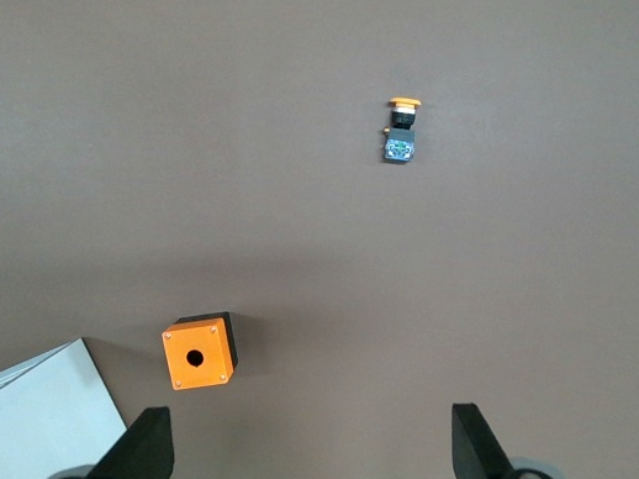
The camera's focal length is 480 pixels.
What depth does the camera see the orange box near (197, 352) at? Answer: approx. 0.616 m
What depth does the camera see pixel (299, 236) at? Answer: approx. 0.641 m
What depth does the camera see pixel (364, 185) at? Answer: approx. 0.627 m
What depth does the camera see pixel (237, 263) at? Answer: approx. 0.651 m
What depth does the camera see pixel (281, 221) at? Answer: approx. 0.640 m
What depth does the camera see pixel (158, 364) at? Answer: approx. 0.676 m
